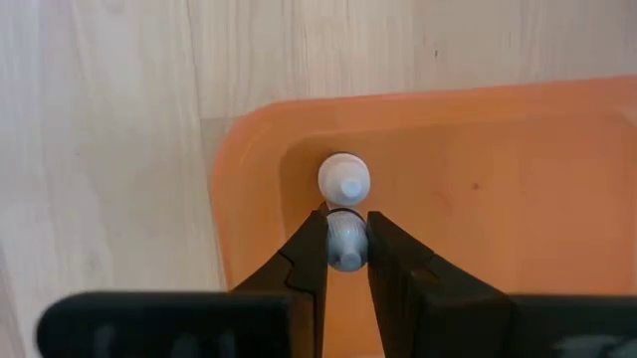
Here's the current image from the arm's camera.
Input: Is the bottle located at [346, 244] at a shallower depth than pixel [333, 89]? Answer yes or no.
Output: Yes
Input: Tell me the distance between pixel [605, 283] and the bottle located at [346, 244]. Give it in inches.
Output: It's about 5.8 in.
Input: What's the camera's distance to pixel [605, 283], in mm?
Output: Somewhere near 155 mm.
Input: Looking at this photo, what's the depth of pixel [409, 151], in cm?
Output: That's 14.2 cm.
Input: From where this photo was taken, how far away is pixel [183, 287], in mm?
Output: Approximately 147 mm.
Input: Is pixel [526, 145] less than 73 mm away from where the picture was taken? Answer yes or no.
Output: No
